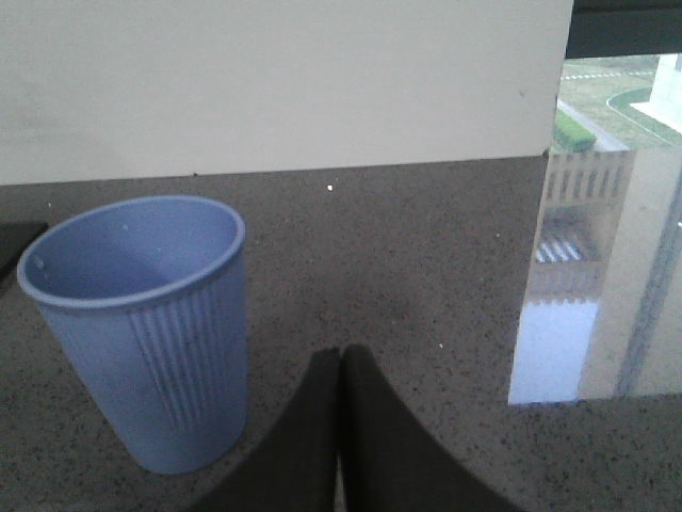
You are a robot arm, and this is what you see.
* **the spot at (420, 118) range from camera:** 51 cm.
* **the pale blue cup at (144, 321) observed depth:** 17 cm.
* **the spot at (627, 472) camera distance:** 23 cm.
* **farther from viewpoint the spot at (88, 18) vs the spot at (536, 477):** The spot at (88, 18).
